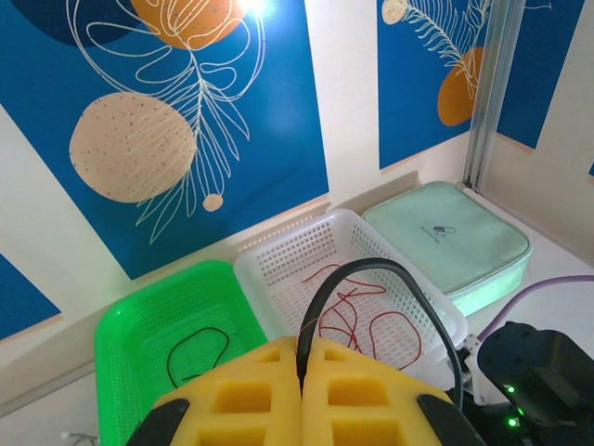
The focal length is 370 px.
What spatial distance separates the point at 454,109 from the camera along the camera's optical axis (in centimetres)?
77.7

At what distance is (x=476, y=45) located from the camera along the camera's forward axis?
2.316ft

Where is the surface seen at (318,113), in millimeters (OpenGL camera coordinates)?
(37, 190, -639)

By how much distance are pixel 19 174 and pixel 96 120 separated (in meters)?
0.124

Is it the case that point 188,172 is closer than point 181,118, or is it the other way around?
point 181,118

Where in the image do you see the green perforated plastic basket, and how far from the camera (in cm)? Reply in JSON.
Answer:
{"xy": [140, 310], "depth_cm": 67.7}

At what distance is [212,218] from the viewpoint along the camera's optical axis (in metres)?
0.665

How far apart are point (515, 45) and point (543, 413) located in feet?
2.222

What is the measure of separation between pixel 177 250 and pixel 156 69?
317 mm

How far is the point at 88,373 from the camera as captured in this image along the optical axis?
0.682m

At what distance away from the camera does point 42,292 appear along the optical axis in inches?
23.33

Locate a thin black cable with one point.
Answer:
[371,264]

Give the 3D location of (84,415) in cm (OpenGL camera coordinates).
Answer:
(-36.5, -33.1, -61.9)

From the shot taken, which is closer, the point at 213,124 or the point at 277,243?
the point at 213,124

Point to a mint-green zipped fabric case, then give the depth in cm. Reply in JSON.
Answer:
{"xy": [446, 237], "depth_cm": 66.6}

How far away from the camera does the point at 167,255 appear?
2.187 ft

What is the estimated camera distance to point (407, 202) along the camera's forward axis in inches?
29.39

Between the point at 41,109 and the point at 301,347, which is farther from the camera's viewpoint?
the point at 41,109

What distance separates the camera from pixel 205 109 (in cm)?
54.7

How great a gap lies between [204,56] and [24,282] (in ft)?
1.468

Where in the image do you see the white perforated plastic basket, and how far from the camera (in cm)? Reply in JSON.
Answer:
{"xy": [288, 260], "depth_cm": 74.0}
